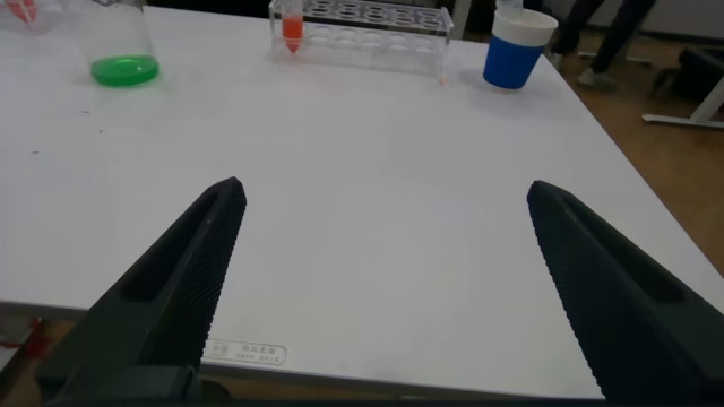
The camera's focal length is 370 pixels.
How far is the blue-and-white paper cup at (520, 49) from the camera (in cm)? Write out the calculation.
Actual span: about 6.3 cm
Opposite edges: (490, 43), (540, 53)
Span in pixels = sqrt((540 - 490)^2 + (53 - 43)^2) = 51 px
Depth = focal length * actual span / span in pixels = 370 * 6.3 / 51 = 45.7 cm
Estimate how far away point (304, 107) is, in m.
0.428
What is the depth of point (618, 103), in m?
2.167
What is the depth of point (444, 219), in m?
0.313
